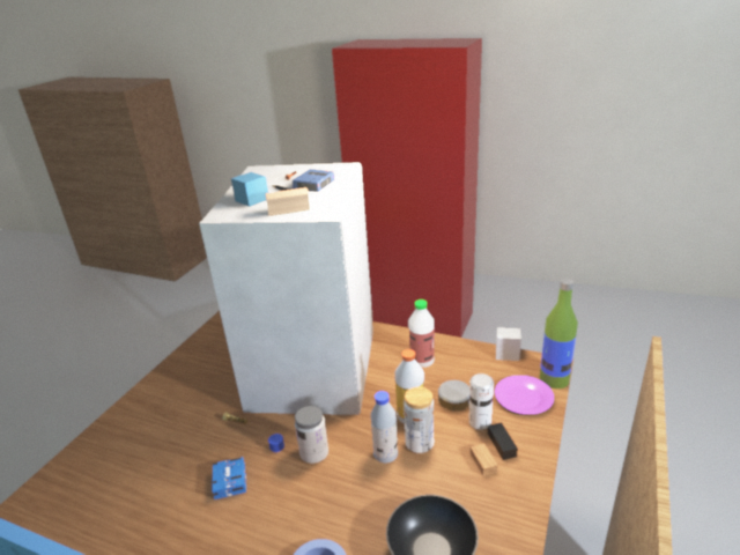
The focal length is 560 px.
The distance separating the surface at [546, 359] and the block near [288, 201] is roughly 2.5 feet.
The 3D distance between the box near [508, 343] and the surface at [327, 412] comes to 1.7 feet.
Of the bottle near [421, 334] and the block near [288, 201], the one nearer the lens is the block.
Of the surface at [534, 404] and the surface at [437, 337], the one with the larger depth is the surface at [437, 337].
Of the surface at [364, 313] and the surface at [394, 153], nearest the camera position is the surface at [364, 313].
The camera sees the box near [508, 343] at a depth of 5.0 feet.
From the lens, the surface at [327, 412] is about 4.7 feet away.
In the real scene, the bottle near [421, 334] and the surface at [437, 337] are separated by 0.6 feet, point to point.
